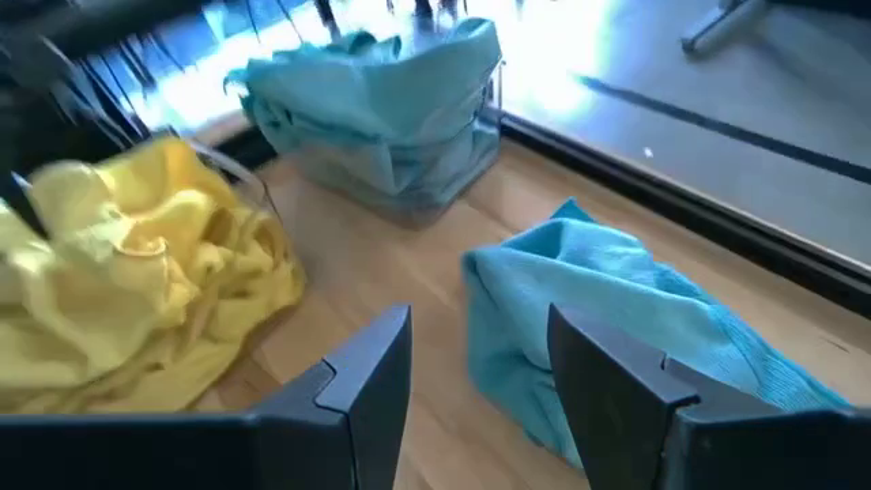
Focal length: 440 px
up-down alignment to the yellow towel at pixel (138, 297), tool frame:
down: 0.069 m
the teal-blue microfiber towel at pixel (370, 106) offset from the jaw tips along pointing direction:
0.283 m
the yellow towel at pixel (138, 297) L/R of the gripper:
left
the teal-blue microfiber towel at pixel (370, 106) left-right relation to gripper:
left
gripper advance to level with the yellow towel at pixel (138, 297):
0.144 m
